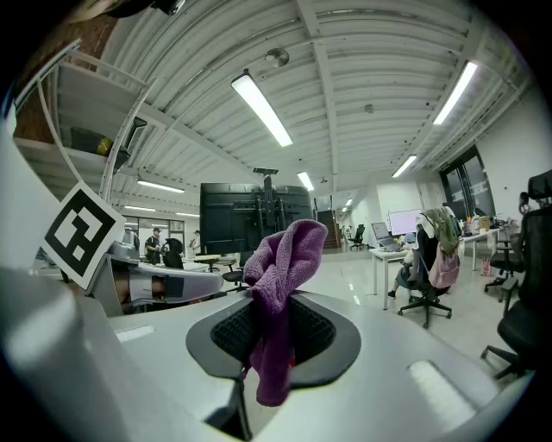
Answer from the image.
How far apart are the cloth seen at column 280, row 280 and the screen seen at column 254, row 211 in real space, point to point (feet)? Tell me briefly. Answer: Just about 3.6 feet.
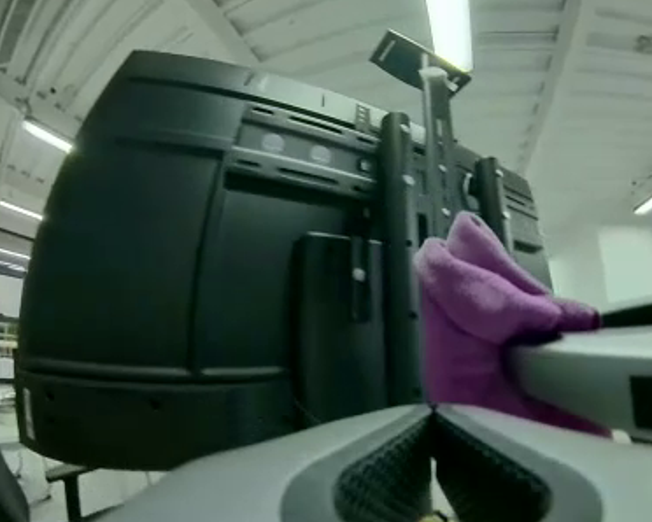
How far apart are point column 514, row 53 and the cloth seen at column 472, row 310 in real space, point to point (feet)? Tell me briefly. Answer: Just about 6.8 feet.
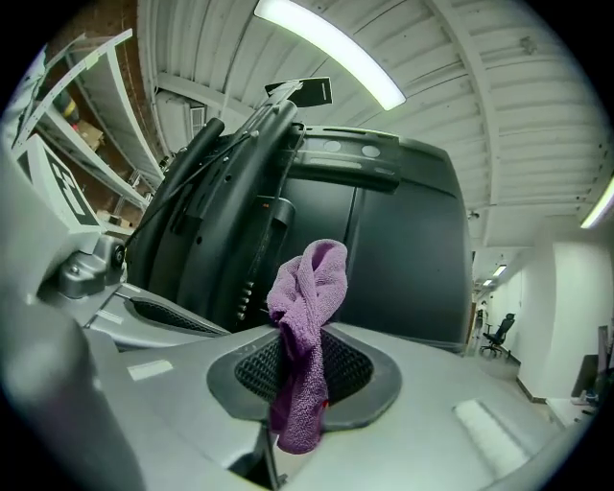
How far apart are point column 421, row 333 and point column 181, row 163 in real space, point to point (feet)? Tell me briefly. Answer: Just about 1.9 feet.
